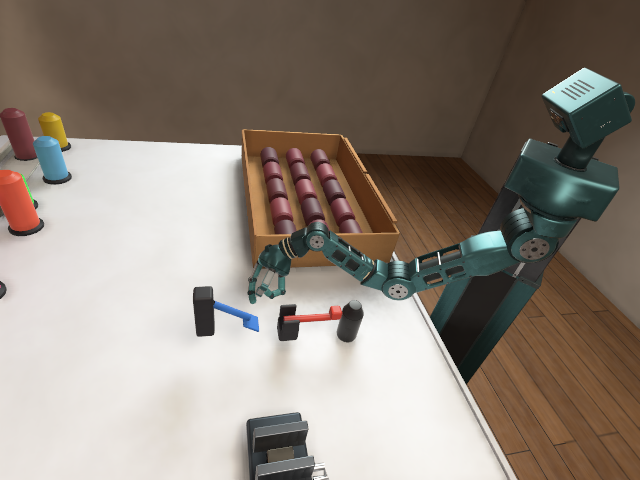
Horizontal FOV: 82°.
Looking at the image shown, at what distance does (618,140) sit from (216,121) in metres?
3.296

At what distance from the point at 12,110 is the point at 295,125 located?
2.471m

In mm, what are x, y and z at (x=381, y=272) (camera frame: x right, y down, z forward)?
(167, 88, 1004)

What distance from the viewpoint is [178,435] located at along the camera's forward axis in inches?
35.73

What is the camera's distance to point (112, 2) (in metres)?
2.815

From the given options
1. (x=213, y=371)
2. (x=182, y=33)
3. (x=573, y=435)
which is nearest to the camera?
(x=213, y=371)

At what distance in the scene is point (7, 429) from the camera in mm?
864

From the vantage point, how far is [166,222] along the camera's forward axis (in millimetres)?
1529

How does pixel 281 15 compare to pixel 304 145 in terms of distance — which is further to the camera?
pixel 281 15

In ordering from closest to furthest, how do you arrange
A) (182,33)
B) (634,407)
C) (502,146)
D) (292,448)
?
(292,448), (634,407), (182,33), (502,146)

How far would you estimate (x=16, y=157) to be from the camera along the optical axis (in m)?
1.707

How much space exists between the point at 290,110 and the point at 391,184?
1.232 metres

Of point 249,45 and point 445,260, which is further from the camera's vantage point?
point 249,45

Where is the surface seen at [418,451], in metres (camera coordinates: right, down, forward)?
(0.256, 0.551, 0.962)

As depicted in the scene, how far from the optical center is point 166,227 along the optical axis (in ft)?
4.936

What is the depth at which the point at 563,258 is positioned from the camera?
10.121 feet

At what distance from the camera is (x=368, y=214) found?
171.9cm

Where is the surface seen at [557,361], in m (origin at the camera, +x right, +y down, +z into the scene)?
(1.430, 0.731, 2.224)

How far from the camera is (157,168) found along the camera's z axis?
1.842 metres

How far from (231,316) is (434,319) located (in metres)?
0.727

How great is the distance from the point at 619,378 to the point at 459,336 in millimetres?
1611

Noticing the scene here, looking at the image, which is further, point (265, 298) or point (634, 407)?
point (634, 407)

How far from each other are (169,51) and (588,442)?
3.885 metres
